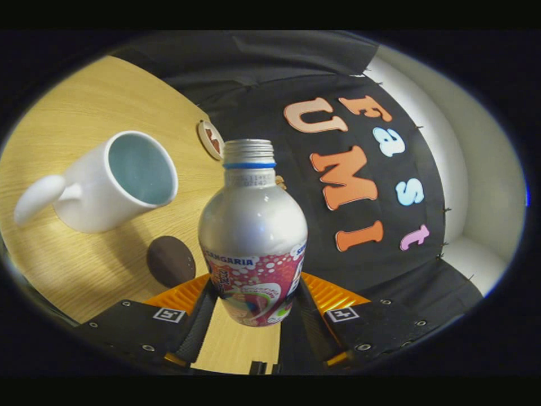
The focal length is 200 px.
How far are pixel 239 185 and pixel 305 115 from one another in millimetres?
1029

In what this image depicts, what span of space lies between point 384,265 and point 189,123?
130.8cm

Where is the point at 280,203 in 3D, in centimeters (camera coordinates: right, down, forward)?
(0.5, 0.0, 9.2)

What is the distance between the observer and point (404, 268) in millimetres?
878

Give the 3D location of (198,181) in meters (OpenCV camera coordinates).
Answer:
(-0.191, -0.076, 0.497)

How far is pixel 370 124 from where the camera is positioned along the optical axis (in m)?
0.858

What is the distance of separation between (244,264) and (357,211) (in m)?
0.906

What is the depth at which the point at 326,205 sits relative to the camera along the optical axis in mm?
890

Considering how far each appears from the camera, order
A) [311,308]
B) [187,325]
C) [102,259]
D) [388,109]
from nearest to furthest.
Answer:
[187,325] < [311,308] < [102,259] < [388,109]

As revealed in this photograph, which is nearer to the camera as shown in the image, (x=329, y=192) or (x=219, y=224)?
(x=219, y=224)

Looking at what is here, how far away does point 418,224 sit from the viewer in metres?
0.869

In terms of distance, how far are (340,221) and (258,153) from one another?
883 mm

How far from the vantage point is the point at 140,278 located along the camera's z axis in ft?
0.527

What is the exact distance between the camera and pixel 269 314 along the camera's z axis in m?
0.106

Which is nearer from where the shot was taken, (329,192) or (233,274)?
(233,274)

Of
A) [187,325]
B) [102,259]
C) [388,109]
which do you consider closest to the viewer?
[187,325]

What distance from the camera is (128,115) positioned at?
0.225 m

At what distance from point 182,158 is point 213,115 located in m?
0.769

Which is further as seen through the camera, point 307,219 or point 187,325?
point 307,219

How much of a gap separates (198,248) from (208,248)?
28.9 centimetres

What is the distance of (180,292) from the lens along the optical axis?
0.306ft

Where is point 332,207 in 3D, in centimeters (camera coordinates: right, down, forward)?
(29.4, 2.7, 88.8)

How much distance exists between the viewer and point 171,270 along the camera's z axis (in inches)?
8.95
